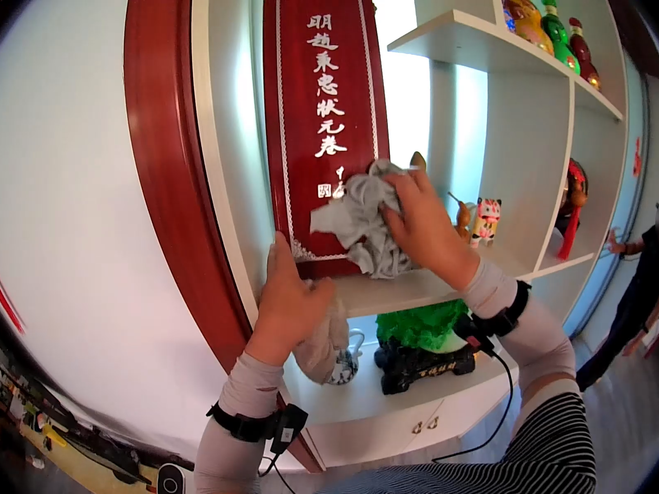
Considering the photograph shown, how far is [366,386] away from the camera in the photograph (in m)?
0.594

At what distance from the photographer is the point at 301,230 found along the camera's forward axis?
1.166 feet

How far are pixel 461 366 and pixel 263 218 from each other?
0.641 meters

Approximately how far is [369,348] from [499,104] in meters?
0.714

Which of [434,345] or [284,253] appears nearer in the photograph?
[284,253]

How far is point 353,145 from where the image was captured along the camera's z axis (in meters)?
0.326

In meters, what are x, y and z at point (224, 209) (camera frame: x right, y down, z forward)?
(-0.102, -0.036, 0.230)

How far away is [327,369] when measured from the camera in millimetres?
320

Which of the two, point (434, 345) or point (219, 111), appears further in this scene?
point (434, 345)

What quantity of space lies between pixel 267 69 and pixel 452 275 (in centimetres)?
36.4

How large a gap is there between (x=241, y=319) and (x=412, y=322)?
1.192 ft

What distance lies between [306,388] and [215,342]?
0.379 metres

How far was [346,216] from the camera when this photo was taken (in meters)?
0.341

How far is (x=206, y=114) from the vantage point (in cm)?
18.0

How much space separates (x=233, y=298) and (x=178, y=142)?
182 millimetres

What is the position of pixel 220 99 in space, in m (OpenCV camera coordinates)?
(-0.160, -0.217, 0.302)

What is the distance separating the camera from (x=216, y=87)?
29.8cm

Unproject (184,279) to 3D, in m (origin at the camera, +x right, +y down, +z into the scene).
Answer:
(-0.164, 0.037, 0.252)

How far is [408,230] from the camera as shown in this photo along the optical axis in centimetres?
28.6

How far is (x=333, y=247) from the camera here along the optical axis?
36.3 cm
